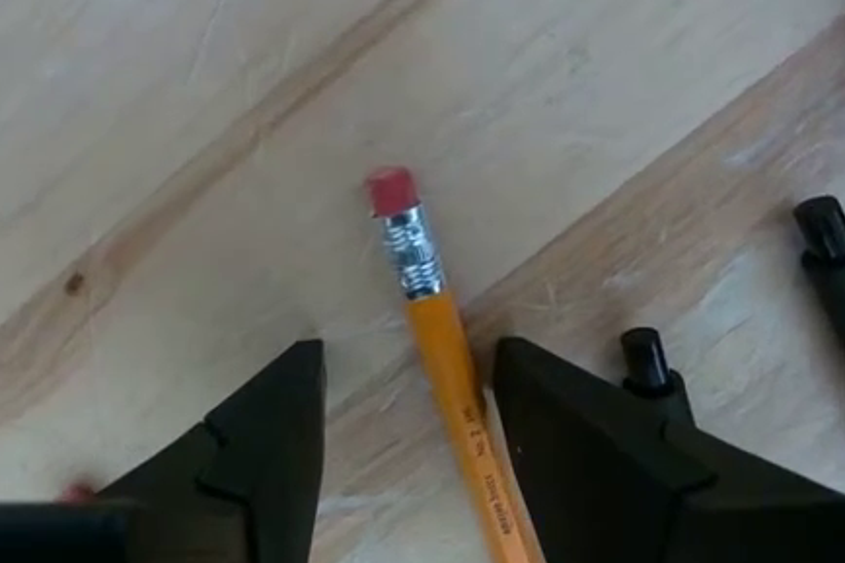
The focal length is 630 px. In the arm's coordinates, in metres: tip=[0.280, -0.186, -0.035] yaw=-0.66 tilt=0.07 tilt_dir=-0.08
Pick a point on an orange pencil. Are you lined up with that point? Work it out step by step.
Orange pencil: pixel (439, 330)
Where the gripper would land: (405, 357)
Gap right in the picture ≈ 0.002 m
Gap up in the picture ≈ 0.014 m
Picture right, in the arm's axes = (cos(yaw), sin(yaw)) = (cos(-0.66), sin(-0.66)) = (0.790, -0.613)
Picture up, in the arm's axes = (-sin(yaw), cos(yaw)) = (0.613, 0.790)
Move = gap right * picture right + gap up * picture up = 0.002 * (0.790, -0.613) + 0.014 * (0.613, 0.790) = (0.010, 0.010) m
Target = tip + move = (0.280, -0.186) + (0.010, 0.010) = (0.290, -0.176) m
Distance to move = sqrt(0.010^2 + 0.010^2) = 0.014 m
Lined up (within 0.02 m)? 0.014 < 0.02, so yes
